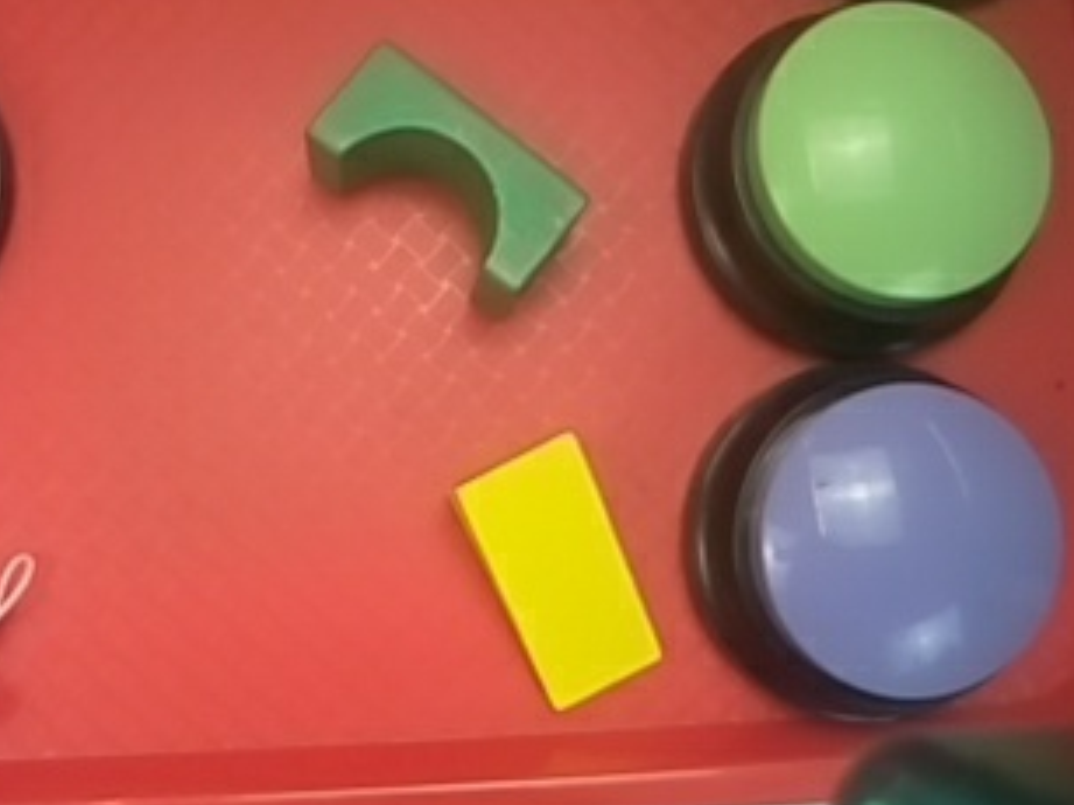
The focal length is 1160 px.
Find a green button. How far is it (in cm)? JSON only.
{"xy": [897, 145], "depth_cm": 26.0}
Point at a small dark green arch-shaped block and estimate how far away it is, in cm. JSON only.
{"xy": [400, 120], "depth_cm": 26.2}
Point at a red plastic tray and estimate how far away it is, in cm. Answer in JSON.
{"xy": [222, 390], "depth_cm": 29.1}
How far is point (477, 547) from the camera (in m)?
0.274
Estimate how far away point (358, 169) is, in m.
0.278
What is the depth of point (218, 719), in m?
0.287
